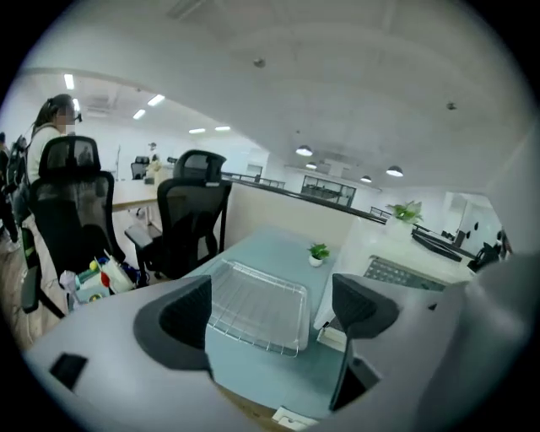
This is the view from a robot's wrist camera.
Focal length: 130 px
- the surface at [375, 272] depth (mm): 178
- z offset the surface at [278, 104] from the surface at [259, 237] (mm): 2482
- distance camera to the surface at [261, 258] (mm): 516
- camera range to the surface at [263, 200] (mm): 896
